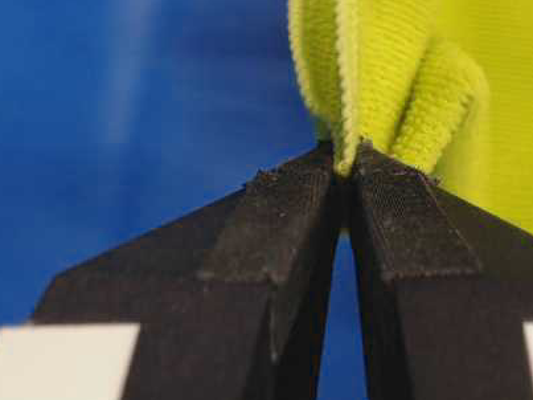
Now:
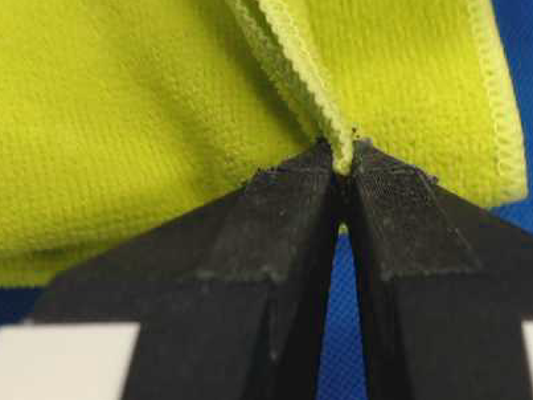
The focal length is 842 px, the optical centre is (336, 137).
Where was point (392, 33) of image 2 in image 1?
out of view
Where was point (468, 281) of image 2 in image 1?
on the gripper
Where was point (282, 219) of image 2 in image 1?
on the gripper
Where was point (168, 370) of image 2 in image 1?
on the gripper
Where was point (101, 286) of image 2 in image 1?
on the gripper
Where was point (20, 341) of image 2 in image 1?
on the gripper
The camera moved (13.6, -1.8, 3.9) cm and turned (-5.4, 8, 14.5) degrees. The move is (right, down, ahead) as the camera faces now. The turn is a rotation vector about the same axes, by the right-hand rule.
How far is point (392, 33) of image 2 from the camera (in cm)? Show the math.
Same point in image 1: out of view, so can't triangulate
Estimated depth ≈ 17.2 cm
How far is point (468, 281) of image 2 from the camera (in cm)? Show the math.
Same point in image 1: it moves with the camera, so can't triangulate
Estimated depth ≈ 8.1 cm
